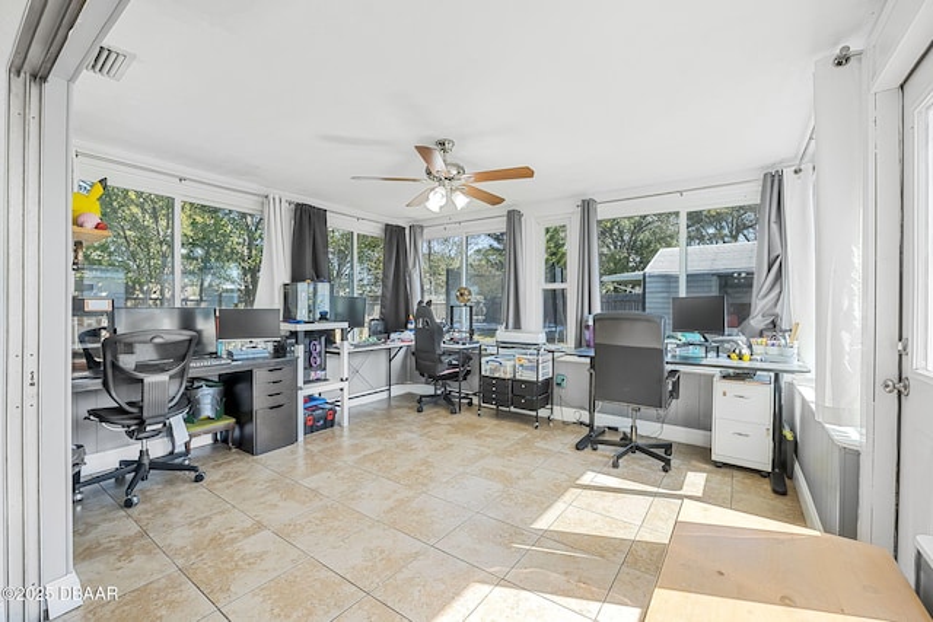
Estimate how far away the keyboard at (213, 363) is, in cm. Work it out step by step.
Endpoints: (190, 364), (231, 361)
True size ≈ 31.9 cm
Apparent size = √((231 - 190)² + (364 - 361)²) = 41 px
Focal length ≈ 410 px
Depth = focal length × true size / apparent size = 410 × 31.9 / 41 = 319.0 cm
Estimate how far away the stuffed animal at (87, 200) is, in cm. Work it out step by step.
Endpoints: (102, 178), (102, 230)
True size ≈ 31.8 cm
Apparent size = 230 - 178 = 52 px
Depth = focal length × true size / apparent size = 410 × 31.8 / 52 = 250.7 cm
